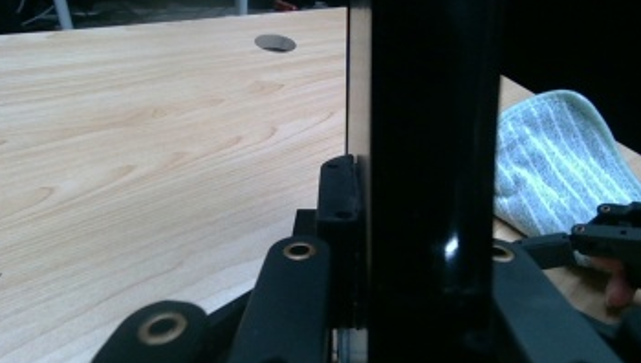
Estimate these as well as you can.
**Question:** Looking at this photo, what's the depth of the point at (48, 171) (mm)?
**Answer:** 270 mm

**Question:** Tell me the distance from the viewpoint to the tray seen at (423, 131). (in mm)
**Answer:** 52 mm

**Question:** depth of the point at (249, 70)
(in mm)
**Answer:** 415 mm

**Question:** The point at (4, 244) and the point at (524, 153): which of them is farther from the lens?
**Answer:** the point at (524, 153)

